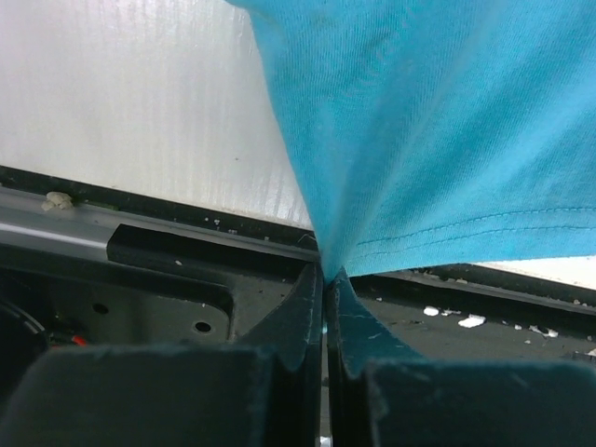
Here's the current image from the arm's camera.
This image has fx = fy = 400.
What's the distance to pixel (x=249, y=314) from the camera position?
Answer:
170 mm
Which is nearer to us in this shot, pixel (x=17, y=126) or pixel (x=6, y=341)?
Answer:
Pixel (x=17, y=126)
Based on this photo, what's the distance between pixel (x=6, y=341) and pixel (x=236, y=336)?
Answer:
84 mm
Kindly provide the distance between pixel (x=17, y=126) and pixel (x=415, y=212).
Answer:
126 mm
